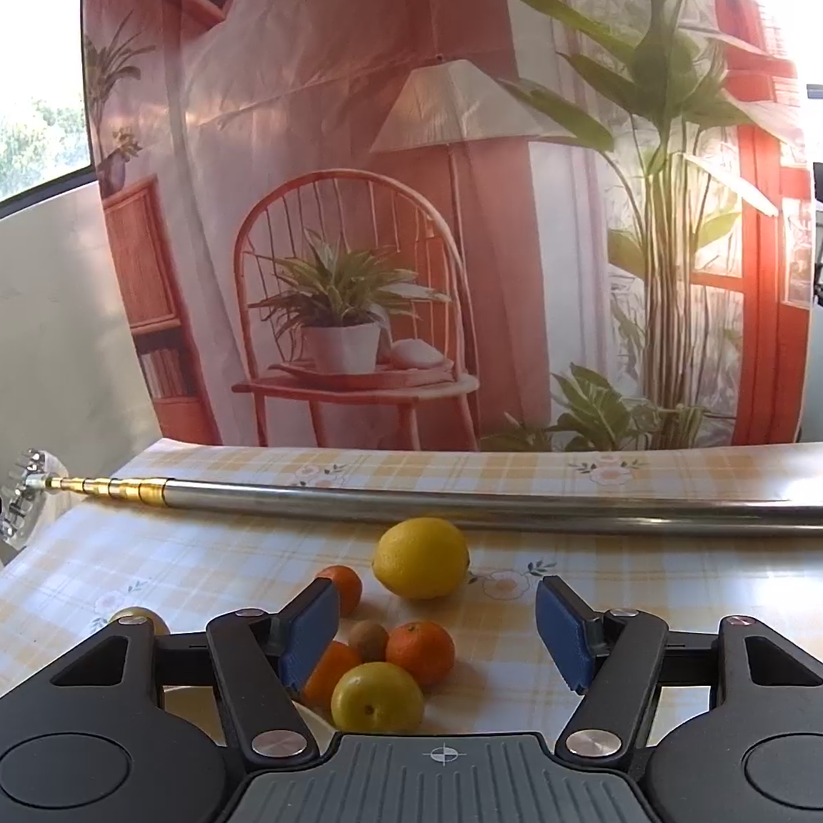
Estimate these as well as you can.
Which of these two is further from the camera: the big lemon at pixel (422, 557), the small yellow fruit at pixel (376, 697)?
The big lemon.
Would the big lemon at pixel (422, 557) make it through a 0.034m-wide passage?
Nope.
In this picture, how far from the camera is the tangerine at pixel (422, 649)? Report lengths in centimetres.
27.3cm.
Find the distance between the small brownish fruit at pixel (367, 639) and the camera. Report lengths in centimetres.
29.3cm.
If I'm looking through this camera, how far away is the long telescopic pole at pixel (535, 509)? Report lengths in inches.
15.0in.
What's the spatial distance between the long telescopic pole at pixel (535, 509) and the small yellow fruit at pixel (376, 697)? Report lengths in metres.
0.194m.
